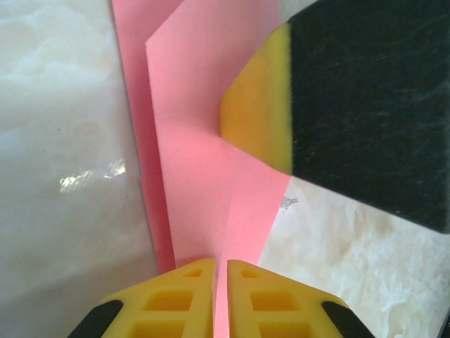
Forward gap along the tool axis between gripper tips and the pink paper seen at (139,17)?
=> 4.4 centimetres
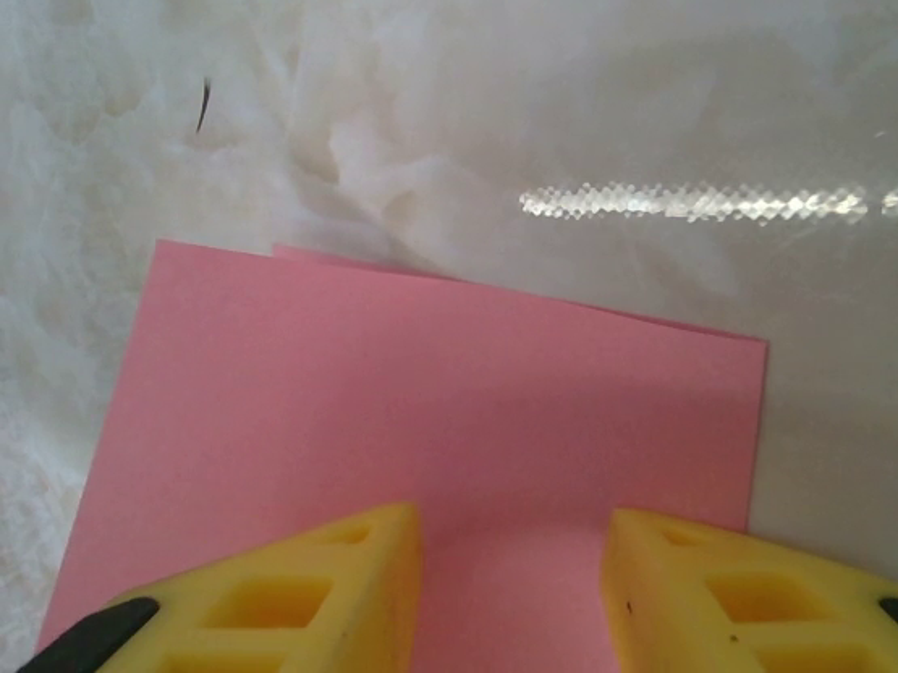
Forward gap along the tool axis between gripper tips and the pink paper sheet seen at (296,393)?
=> 1.9 centimetres
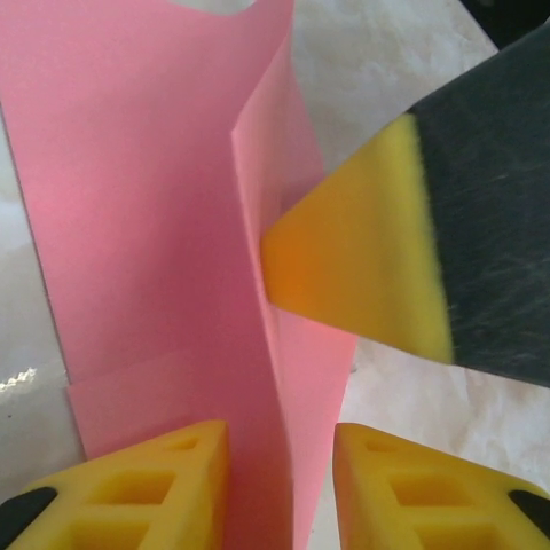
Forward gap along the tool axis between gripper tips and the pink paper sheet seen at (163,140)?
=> 4.5 centimetres
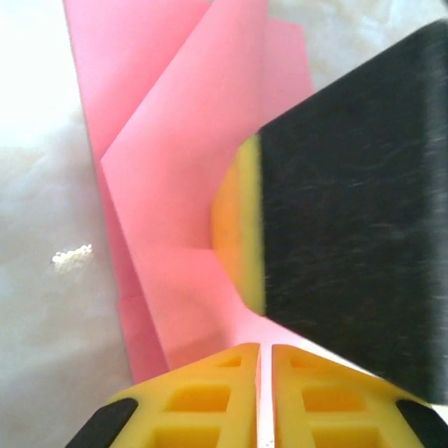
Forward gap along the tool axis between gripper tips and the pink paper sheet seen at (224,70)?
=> 7.4 centimetres
